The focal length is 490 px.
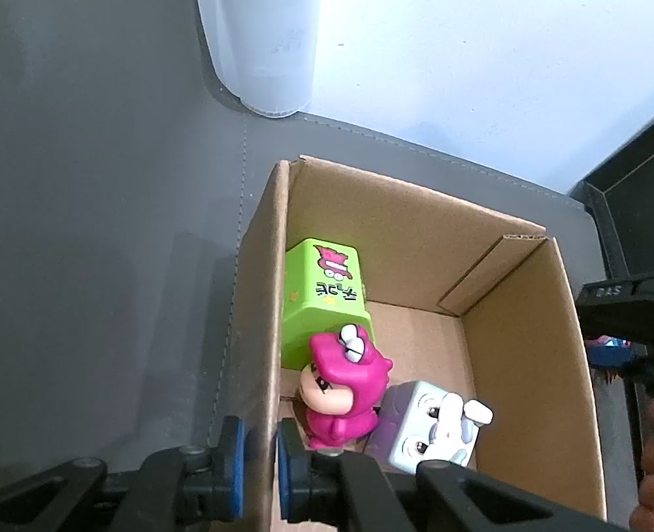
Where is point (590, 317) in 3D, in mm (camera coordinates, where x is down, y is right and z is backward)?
(26, 154, -252)

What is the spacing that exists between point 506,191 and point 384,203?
232 millimetres

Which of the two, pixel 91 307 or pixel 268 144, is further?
pixel 268 144

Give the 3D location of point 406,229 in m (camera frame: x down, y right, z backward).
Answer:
(-0.018, 0.039, -0.237)

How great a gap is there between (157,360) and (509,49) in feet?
1.099

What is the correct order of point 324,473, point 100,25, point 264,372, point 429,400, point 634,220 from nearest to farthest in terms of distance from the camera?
point 324,473
point 264,372
point 100,25
point 429,400
point 634,220

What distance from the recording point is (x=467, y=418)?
207 millimetres

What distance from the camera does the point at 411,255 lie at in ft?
0.824

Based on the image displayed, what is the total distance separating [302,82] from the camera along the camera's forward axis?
13.36 inches

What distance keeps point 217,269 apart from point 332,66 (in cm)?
19.8

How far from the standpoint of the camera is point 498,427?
24.4cm

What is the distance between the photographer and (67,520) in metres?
0.061

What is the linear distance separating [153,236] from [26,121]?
11.7cm

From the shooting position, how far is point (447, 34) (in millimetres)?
332

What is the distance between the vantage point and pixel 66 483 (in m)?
0.072

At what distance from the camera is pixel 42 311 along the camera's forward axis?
143 millimetres

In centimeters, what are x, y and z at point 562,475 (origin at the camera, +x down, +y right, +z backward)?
(9.4, 11.3, -19.3)

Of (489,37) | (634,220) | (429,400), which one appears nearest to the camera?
(429,400)

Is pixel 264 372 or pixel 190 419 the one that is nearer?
pixel 264 372

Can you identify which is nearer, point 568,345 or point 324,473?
point 324,473

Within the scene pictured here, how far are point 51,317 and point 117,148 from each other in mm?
81

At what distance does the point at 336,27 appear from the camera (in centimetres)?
33.4

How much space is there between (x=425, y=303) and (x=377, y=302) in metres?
0.028
